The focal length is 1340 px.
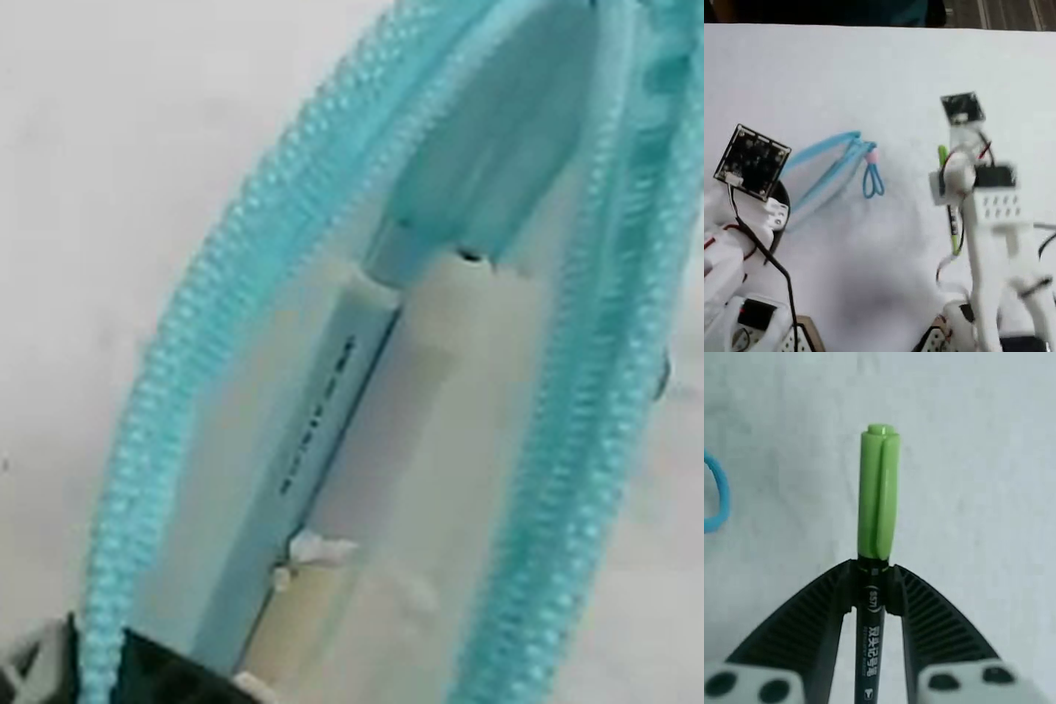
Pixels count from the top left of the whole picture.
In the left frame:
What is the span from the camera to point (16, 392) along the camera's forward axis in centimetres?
30.9

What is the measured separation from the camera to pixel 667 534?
0.296m

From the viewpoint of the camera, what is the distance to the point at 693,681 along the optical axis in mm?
285

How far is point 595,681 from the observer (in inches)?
11.18

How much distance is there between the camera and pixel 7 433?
0.306m

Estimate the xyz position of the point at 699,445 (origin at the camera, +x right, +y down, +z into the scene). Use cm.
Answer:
(7.3, 2.0, 30.4)

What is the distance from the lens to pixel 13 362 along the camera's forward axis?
31.1 centimetres

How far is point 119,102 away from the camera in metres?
0.330

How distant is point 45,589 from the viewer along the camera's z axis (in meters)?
0.293

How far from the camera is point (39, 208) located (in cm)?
32.2
